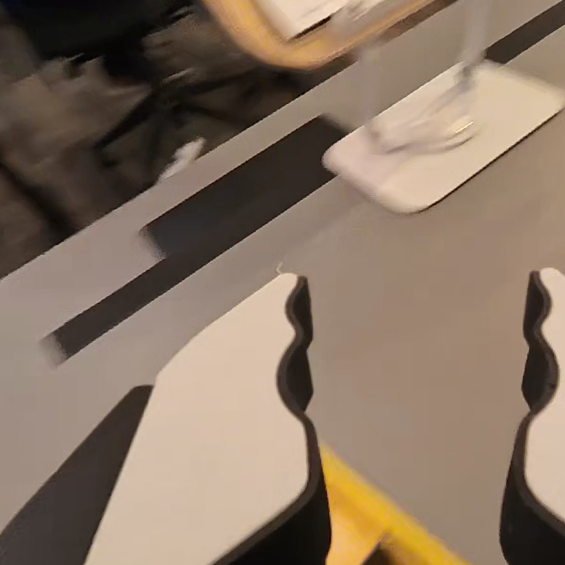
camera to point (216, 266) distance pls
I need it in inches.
It's 22.1 inches away.
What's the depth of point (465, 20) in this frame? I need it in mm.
I'd say 710 millimetres.
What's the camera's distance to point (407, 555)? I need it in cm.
Its depth is about 23.8 centimetres.
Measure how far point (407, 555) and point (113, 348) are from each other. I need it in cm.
Around 36.9 centimetres.
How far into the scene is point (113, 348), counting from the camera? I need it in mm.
Somewhere near 539 millimetres.
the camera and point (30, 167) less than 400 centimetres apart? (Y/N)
Y
